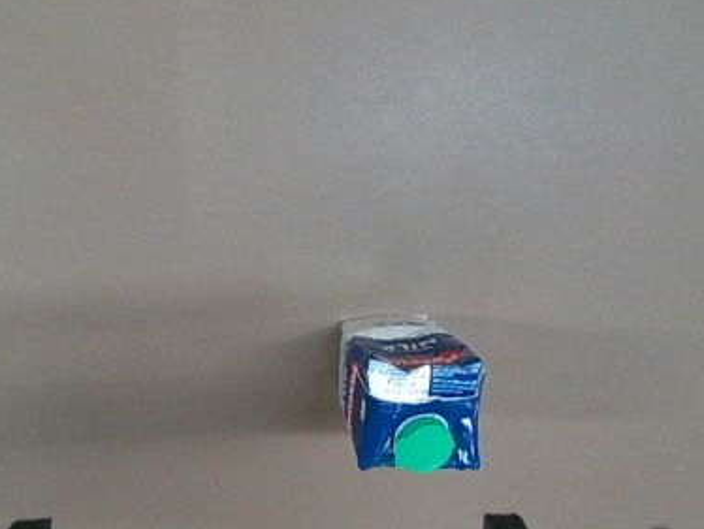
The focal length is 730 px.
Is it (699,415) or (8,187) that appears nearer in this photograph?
(8,187)

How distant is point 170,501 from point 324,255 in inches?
9.88

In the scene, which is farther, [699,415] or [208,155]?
[699,415]

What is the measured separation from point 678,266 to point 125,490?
0.503 metres

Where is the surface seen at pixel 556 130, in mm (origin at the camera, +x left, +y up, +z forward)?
(-165, 108, 597)

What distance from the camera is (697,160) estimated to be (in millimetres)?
604

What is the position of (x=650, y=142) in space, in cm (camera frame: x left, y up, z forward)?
(-24.1, 9.9, 60.1)

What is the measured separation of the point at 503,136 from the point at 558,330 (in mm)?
167

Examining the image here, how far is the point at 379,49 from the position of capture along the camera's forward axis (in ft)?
1.918

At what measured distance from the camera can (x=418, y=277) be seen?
606 mm

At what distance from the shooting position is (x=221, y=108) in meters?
0.585

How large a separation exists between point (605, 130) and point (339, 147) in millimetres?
215

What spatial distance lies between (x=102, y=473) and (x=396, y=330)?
0.294 m

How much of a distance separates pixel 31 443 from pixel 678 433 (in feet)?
1.809

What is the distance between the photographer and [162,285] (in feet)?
1.964

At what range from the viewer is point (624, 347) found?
61.9 centimetres

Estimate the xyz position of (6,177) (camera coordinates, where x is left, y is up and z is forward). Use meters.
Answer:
(0.284, 0.071, 0.584)

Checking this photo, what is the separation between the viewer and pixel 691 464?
2.074 ft

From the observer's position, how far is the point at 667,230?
60.9 cm

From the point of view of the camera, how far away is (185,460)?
24.23 inches
